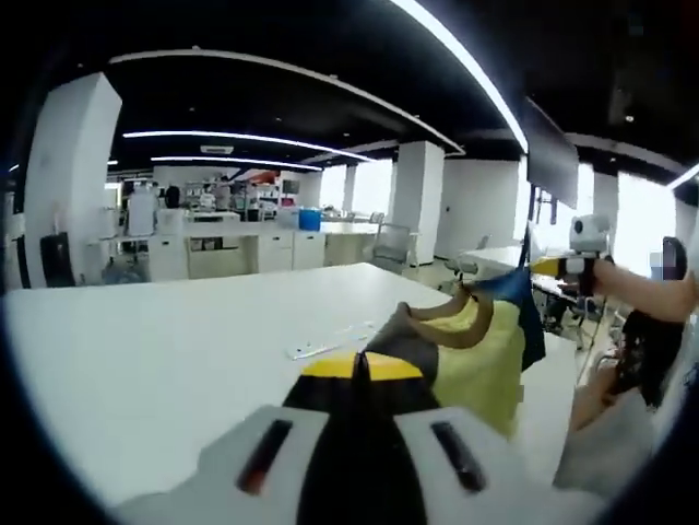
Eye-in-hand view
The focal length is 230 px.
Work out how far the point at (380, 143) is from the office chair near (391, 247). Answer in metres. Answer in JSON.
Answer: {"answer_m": 3.37}
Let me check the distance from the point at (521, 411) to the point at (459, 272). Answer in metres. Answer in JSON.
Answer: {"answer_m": 3.20}
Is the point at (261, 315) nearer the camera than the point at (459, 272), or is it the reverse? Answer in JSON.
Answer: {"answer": "point at (261, 315)"}
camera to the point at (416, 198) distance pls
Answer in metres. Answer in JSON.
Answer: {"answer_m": 4.51}
